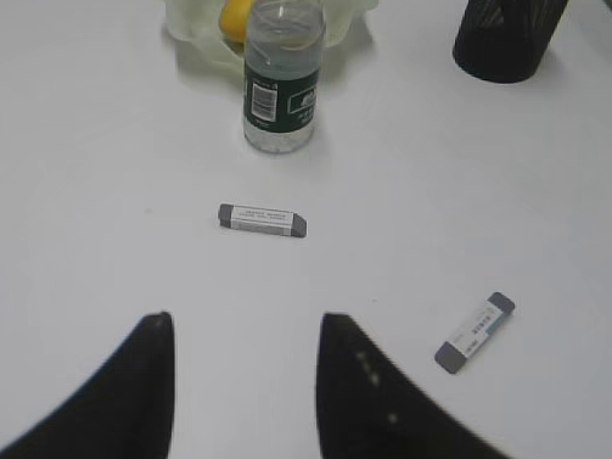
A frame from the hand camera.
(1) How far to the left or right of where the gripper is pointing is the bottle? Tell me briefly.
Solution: Just about 0.031 metres to the right.
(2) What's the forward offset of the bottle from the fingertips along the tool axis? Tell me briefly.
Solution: 0.326 metres along the approach axis.
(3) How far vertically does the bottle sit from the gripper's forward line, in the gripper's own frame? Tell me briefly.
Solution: Moving 0.030 metres up aligns it.
